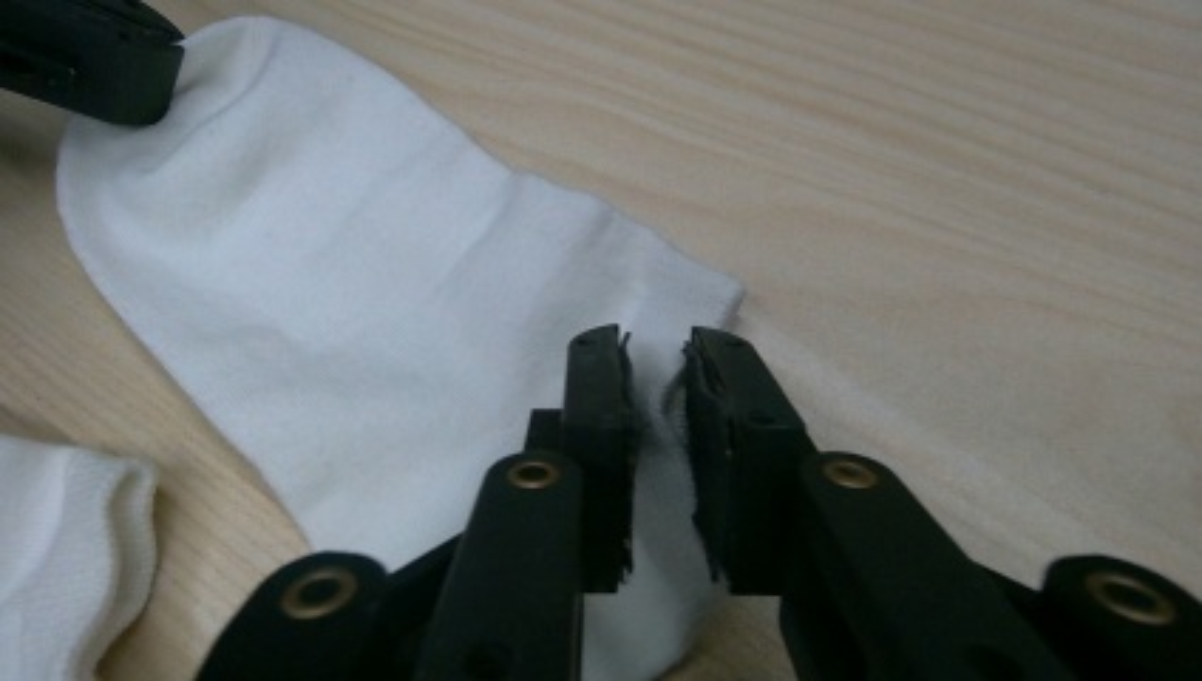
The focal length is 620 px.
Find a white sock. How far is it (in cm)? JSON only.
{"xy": [355, 279], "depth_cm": 11.7}
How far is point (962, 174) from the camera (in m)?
0.13
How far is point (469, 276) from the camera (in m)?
0.11
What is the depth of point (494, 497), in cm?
6.5
